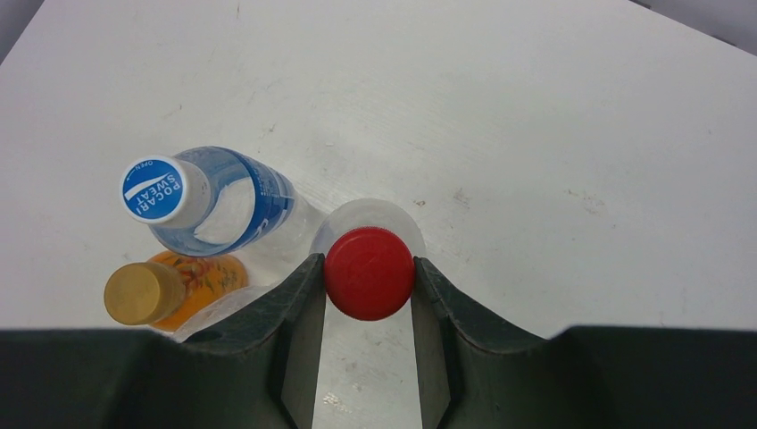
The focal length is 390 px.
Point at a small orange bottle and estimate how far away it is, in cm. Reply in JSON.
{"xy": [162, 290], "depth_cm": 24.4}
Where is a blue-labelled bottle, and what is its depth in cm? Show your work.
Location: (216, 203)
Opposite edges: (220, 254), (222, 148)
Size in the image = √((222 − 220)² + (254 − 148)²) = 106 px
Real size ≈ 5.5 cm
Depth = focal length × real size ÷ size in the image = 390 × 5.5 ÷ 106 = 20.2 cm
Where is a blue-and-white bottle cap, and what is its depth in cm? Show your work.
Location: (164, 182)
Opposite edges: (159, 224), (171, 157)
Size in the image = √((171 − 159)² + (224 − 157)²) = 68 px
Real size ≈ 2.8 cm
Depth = focal length × real size ÷ size in the image = 390 × 2.8 ÷ 68 = 16.1 cm
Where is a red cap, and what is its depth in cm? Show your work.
Location: (369, 270)
Opposite edges: (369, 227), (369, 320)
Size in the image = 320 − 227 = 93 px
Real size ≈ 3.2 cm
Depth = focal length × real size ÷ size in the image = 390 × 3.2 ÷ 93 = 13.4 cm
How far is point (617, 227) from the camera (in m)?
0.353
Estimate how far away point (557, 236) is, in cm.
35.4
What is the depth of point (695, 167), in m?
0.357
